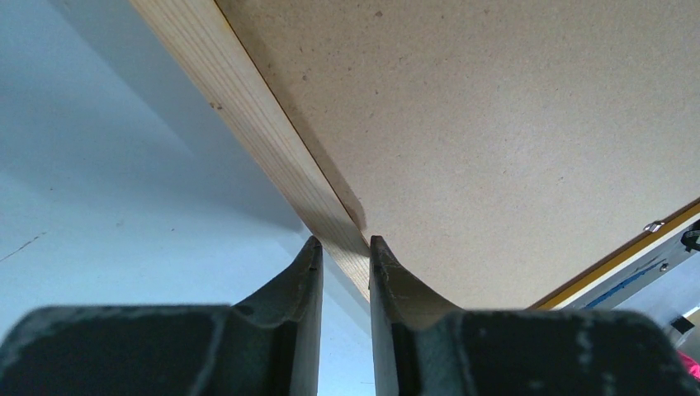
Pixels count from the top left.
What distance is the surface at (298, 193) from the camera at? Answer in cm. approximately 13.1 cm
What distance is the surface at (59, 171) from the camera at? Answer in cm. approximately 10.1 cm
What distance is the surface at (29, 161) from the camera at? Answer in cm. approximately 9.7 cm
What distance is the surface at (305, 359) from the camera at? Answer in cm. approximately 7.1 cm
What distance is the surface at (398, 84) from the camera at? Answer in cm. approximately 12.9 cm
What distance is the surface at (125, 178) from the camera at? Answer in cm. approximately 11.0 cm
